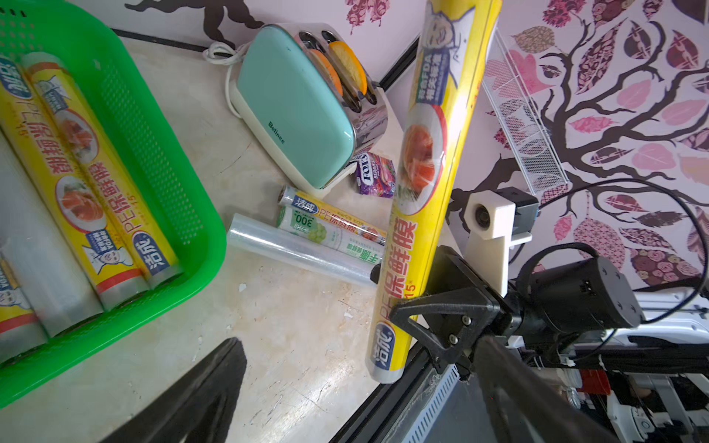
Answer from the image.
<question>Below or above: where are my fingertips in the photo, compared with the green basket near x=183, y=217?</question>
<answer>Below.</answer>
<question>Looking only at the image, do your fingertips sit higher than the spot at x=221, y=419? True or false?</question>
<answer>True.</answer>
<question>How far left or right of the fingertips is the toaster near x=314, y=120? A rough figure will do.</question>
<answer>72 mm to the left.</answer>
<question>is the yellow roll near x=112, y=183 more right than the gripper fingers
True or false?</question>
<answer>False.</answer>
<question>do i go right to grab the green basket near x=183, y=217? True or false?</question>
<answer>False.</answer>
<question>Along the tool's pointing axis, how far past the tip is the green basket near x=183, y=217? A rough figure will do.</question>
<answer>About 224 mm.</answer>
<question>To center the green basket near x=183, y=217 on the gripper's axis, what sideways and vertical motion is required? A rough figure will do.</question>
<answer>228 mm to the left; 64 mm down.</answer>
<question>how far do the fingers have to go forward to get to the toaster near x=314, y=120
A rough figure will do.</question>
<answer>About 373 mm.</answer>
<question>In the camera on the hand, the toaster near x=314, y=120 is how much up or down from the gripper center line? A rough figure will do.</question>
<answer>29 mm up.</answer>
